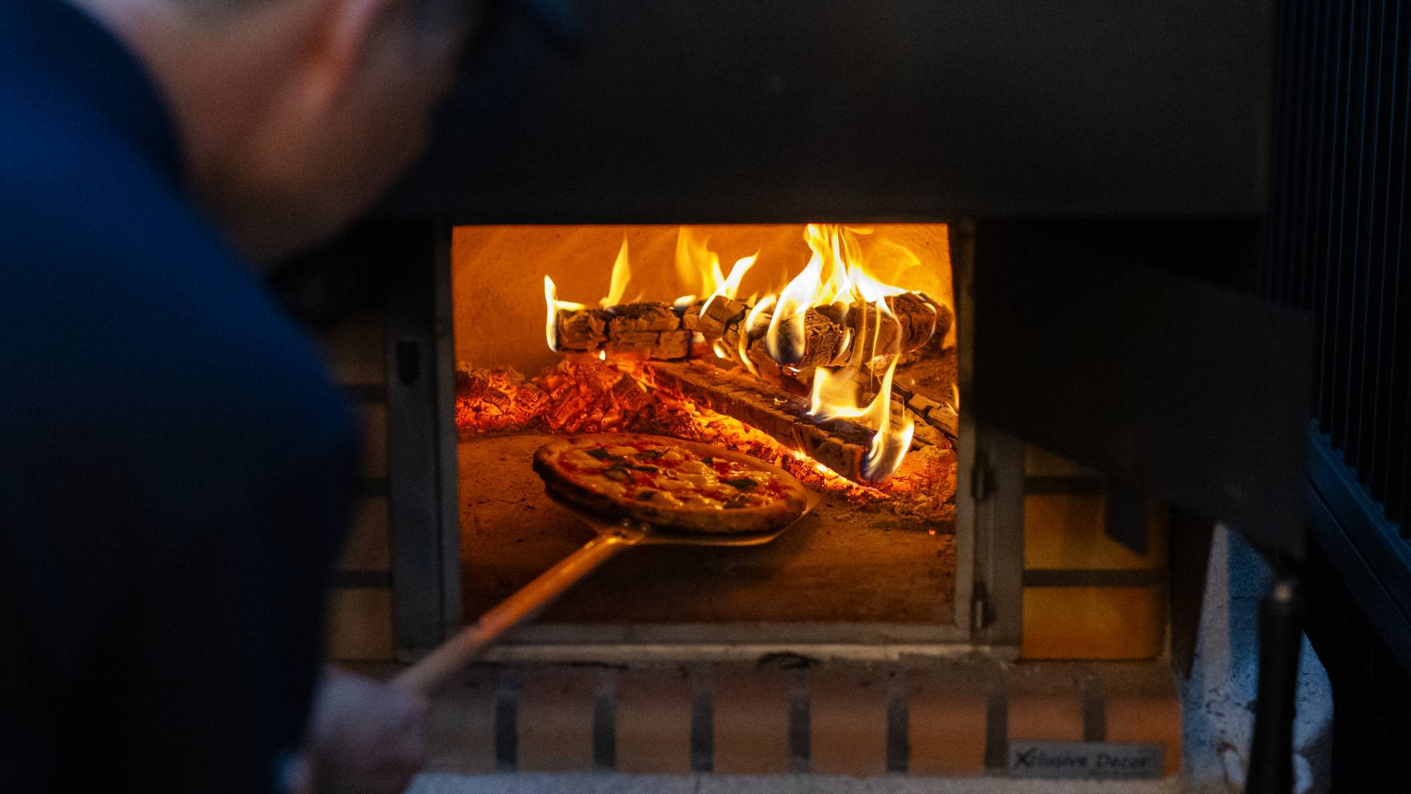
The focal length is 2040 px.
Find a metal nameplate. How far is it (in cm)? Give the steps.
Pixel: (1086, 760)
Endpoints: (1009, 757), (1164, 764)
Apparent size = sqrt((1164 - 1009)^2 + (764 - 757)^2) = 155 px
Actual size: about 13.5 cm
Depth = focal length * actual size / apparent size = 2040 * 13.5 / 155 = 177.7 cm
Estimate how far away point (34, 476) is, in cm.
103.5
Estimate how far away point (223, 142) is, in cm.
113.0
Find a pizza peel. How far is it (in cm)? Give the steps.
Pixel: (566, 579)
Endpoints: (396, 677), (786, 473)
Apparent size = sqrt((786 - 396)^2 + (677 - 473)^2) = 440 px
Actual size: about 34.8 cm
Depth = focal length * actual size / apparent size = 2040 * 34.8 / 440 = 161.3 cm
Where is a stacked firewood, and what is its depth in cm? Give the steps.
Pixel: (749, 341)
Endpoints: (554, 332), (949, 327)
Apparent size = sqrt((949 - 554)^2 + (332 - 327)^2) = 395 px
Actual size: about 42.3 cm
Depth = focal length * actual size / apparent size = 2040 * 42.3 / 395 = 218.5 cm
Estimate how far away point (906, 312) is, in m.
2.143
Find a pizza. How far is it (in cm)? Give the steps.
Pixel: (669, 482)
Endpoints: (533, 462), (804, 504)
Apparent size = sqrt((804 - 533)^2 + (504 - 462)^2) = 274 px
Actual size: about 26.6 cm
Depth = focal length * actual size / apparent size = 2040 * 26.6 / 274 = 198.0 cm
